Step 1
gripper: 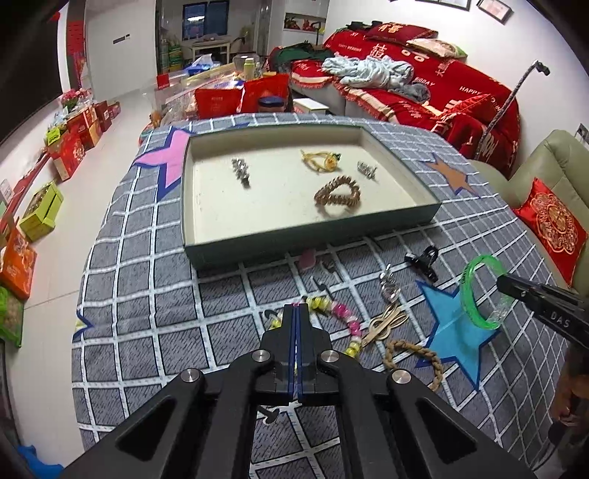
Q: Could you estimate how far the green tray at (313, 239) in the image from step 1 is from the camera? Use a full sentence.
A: The distance between the camera and the green tray at (313, 239) in the image from step 1 comes out to 27.7 centimeters.
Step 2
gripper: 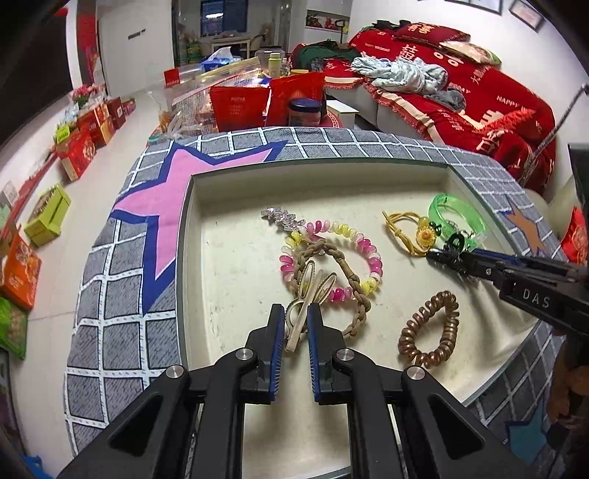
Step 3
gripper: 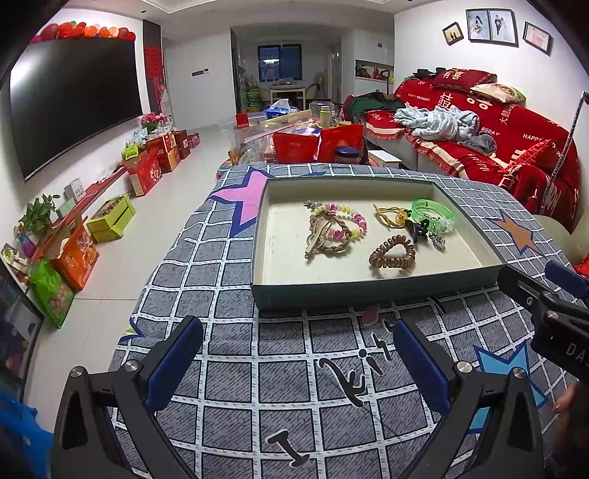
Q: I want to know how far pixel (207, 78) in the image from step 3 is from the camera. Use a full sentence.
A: Seen from the camera, pixel (207, 78) in the image from step 3 lies at a depth of 326.3 centimeters.
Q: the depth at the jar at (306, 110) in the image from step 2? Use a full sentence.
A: The estimated depth of the jar at (306, 110) in the image from step 2 from the camera is 52.4 centimeters.
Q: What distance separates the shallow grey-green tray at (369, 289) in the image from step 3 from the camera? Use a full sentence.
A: From where the picture was taken, the shallow grey-green tray at (369, 289) in the image from step 3 is about 18.6 centimeters away.
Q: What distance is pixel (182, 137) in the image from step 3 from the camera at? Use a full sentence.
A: The distance between the lens and pixel (182, 137) in the image from step 3 is 231.4 centimeters.
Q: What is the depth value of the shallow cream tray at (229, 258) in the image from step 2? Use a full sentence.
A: From the look of it, the shallow cream tray at (229, 258) in the image from step 2 is 16.1 centimeters from the camera.
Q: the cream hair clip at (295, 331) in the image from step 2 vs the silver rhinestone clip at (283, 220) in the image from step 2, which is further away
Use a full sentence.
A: Of the cream hair clip at (295, 331) in the image from step 2 and the silver rhinestone clip at (283, 220) in the image from step 2, the camera is farther from the silver rhinestone clip.
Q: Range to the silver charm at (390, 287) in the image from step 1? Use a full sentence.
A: From the look of it, the silver charm at (390, 287) in the image from step 1 is 25.6 centimeters from the camera.
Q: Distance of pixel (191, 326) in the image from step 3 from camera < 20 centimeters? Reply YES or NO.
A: YES
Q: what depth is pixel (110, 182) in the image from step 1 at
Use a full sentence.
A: The range from the camera to pixel (110, 182) in the image from step 1 is 114.2 centimeters.
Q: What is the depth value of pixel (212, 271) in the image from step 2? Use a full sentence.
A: In camera coordinates, pixel (212, 271) in the image from step 2 has a depth of 15.4 centimeters.
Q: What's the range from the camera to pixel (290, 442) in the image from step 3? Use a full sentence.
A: The z-distance from the camera to pixel (290, 442) in the image from step 3 is 11.6 centimeters.
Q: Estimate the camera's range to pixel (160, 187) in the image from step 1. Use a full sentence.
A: Pixel (160, 187) in the image from step 1 has a depth from the camera of 31.9 centimeters.
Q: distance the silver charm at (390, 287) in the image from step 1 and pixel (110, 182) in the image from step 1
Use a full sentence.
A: The direct distance between the silver charm at (390, 287) in the image from step 1 and pixel (110, 182) in the image from step 1 works out to 176.4 centimeters.
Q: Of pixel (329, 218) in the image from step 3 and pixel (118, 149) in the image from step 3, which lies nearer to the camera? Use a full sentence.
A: Depth-wise, of pixel (329, 218) in the image from step 3 and pixel (118, 149) in the image from step 3, the nearer is pixel (329, 218) in the image from step 3.
